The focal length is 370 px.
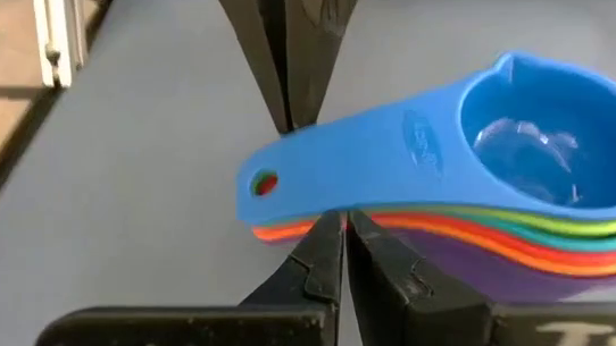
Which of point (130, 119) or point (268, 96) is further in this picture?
point (130, 119)

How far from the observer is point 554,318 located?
0.03 m

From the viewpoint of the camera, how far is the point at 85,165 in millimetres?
201

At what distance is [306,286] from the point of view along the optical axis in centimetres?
6.4

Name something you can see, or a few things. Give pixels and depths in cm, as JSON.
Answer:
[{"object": "stacked handles", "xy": [334, 202], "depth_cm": 11.9}]

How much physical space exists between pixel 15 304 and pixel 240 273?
10.1 centimetres

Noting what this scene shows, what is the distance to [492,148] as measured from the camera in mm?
134

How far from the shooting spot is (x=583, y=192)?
0.396 feet

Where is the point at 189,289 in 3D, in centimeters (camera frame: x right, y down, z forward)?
(-5.2, 5.2, 16.4)

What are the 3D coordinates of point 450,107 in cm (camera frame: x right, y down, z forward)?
(4.9, -2.2, 12.4)

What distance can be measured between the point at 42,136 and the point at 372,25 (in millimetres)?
212

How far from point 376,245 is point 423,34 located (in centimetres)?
19.5

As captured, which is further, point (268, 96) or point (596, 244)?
point (268, 96)

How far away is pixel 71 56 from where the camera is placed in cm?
23.5

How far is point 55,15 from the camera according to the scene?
8.99 inches

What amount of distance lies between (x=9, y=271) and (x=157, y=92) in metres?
0.12

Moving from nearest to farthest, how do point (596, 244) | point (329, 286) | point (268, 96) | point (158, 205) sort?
point (329, 286) → point (596, 244) → point (268, 96) → point (158, 205)

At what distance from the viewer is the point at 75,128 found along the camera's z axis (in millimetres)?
215
